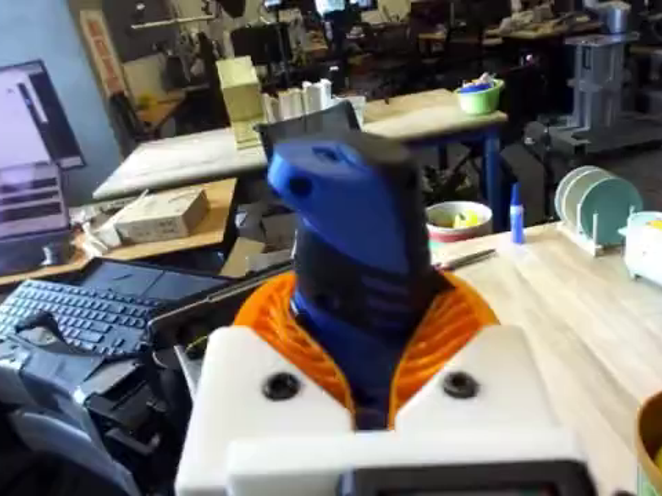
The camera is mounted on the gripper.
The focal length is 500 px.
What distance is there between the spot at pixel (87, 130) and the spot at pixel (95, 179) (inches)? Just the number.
11.1
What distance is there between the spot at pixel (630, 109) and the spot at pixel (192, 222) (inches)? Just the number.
154.0
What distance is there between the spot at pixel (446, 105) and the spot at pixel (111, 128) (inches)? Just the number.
74.5
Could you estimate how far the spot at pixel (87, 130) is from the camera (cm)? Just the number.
292.6
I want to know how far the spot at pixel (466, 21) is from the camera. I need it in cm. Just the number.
494.5
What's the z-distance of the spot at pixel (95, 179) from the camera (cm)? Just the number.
301.0
